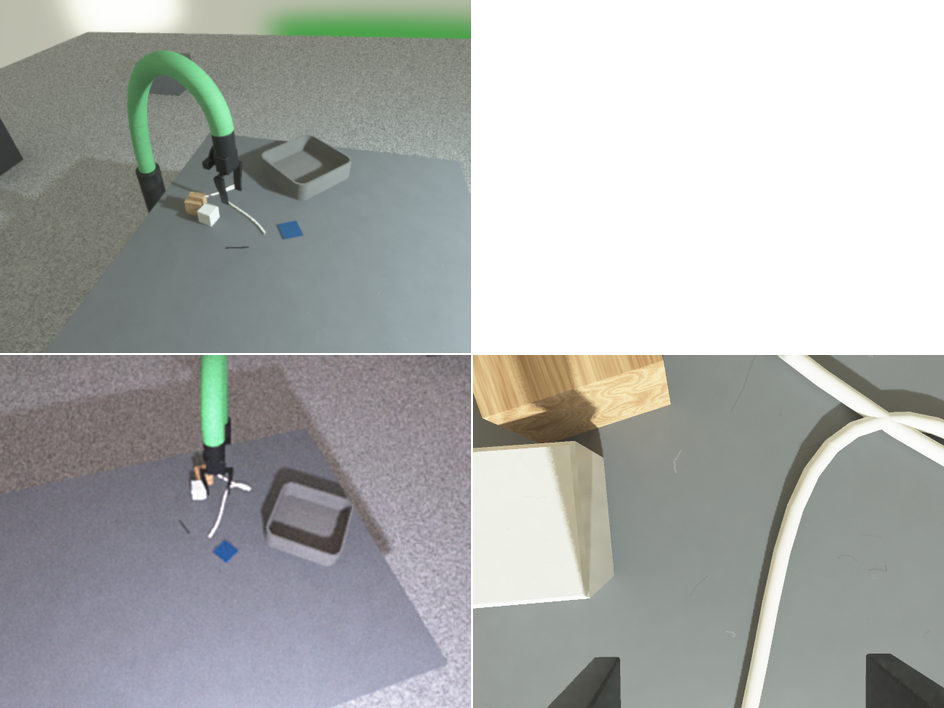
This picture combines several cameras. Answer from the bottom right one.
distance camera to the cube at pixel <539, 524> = 13 centimetres.
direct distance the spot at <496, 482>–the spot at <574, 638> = 7 centimetres.
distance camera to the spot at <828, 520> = 18 centimetres.
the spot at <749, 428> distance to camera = 17 centimetres.
